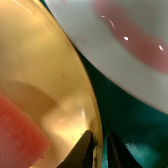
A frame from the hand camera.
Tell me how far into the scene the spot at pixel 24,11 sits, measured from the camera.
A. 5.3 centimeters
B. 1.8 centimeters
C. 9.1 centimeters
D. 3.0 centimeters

C. 9.1 centimeters

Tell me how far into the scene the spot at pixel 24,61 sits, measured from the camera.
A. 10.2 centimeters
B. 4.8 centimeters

A. 10.2 centimeters

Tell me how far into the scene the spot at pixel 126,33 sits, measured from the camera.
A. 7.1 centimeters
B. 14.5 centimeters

A. 7.1 centimeters

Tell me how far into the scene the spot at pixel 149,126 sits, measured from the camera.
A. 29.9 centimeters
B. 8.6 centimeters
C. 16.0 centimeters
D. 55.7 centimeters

B. 8.6 centimeters

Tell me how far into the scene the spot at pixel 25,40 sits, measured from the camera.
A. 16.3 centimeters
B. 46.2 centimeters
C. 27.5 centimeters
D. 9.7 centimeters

D. 9.7 centimeters

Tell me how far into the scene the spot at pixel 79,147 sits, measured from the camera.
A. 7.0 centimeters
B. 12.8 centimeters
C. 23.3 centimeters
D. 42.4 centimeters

A. 7.0 centimeters

